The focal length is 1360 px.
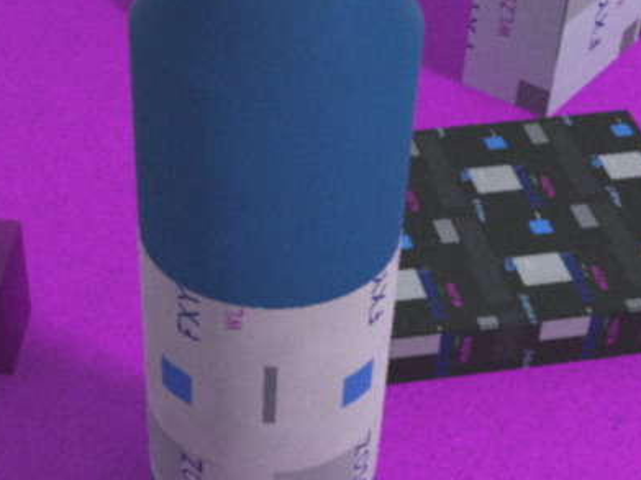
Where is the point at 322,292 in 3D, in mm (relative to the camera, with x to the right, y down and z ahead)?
(0, 16, 420)

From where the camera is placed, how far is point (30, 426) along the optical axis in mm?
582

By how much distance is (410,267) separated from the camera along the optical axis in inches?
24.79

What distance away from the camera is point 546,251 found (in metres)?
0.643

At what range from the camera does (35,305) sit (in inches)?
25.24

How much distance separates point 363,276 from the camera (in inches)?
16.79

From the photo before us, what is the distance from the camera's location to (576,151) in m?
0.706

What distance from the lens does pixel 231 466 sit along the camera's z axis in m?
0.468

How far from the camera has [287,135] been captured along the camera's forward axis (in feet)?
1.238

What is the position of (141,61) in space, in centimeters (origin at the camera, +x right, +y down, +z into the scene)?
(-5.1, -5.1, 38.7)
